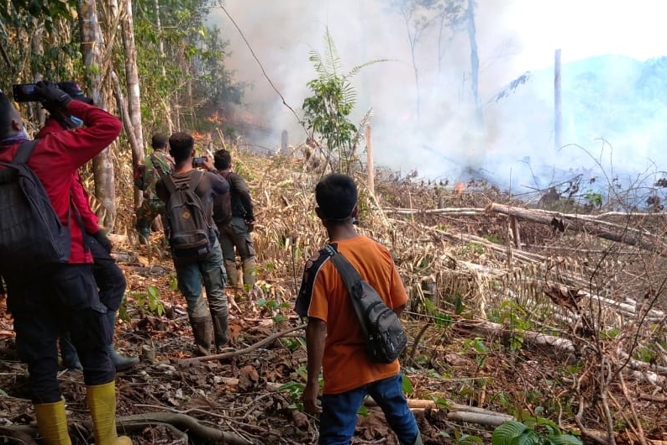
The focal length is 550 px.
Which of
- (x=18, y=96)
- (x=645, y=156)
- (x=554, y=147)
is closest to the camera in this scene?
(x=18, y=96)

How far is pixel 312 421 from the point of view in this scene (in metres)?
3.33

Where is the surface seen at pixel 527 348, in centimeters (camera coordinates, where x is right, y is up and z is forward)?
(170, -111, 476)

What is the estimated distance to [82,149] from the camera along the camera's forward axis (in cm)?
247

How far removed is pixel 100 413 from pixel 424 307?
3.78m

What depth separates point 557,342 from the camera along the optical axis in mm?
4519

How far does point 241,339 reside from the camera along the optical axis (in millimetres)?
4772

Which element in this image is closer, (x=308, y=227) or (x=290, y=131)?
(x=308, y=227)

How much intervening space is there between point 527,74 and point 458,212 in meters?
23.3

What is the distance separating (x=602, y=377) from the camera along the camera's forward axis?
9.40 feet

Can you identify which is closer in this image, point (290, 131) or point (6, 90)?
point (6, 90)

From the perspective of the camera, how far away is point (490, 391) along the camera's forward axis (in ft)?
12.8

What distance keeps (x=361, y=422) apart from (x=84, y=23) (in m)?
5.89

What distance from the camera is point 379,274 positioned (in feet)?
7.95

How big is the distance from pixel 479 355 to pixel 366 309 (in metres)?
2.52

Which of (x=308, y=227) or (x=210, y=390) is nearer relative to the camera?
(x=210, y=390)

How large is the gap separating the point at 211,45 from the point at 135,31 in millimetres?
17254

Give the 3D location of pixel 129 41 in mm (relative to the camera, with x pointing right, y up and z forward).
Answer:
(-2877, 2552, 7809)

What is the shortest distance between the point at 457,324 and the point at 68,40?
613cm

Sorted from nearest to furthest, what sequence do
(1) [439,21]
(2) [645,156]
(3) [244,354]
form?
(3) [244,354], (2) [645,156], (1) [439,21]

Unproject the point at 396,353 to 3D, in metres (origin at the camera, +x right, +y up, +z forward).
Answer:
(0.27, -0.56, 2.32)

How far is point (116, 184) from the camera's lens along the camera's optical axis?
335 inches

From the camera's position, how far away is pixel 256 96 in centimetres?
3088
